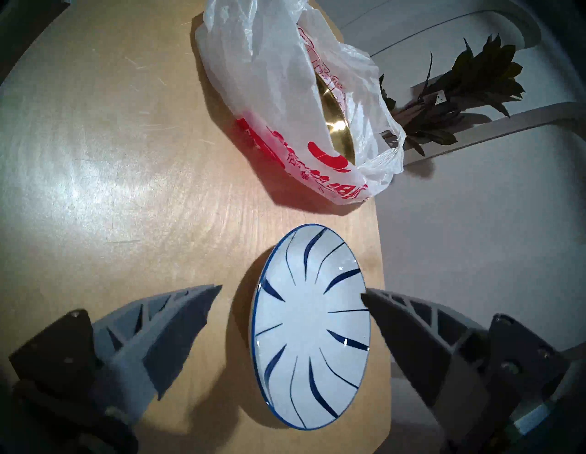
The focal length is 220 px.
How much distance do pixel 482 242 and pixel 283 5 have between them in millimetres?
1550

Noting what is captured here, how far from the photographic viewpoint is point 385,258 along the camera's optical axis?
154.4 centimetres

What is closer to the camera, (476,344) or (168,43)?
(476,344)

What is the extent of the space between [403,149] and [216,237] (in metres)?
1.663

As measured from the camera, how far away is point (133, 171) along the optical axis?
0.150 metres

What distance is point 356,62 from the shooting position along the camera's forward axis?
1.348 feet

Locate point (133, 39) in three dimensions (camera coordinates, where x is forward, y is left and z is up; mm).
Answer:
(160, 144, 172)

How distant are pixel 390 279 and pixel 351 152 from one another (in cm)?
129.5

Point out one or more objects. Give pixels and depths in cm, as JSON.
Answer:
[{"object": "plate", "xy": [310, 329], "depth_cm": 25.2}]

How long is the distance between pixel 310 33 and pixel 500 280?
147.6cm

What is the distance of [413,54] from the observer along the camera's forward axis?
163.0 cm

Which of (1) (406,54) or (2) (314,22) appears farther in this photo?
(1) (406,54)

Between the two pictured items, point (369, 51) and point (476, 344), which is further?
point (369, 51)

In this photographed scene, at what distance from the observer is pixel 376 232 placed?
483mm

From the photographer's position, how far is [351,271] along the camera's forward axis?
0.302m

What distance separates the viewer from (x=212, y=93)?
8.74 inches

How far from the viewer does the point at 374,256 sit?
1.484 feet

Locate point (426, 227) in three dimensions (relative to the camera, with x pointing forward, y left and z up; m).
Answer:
(1.412, -0.909, -0.010)
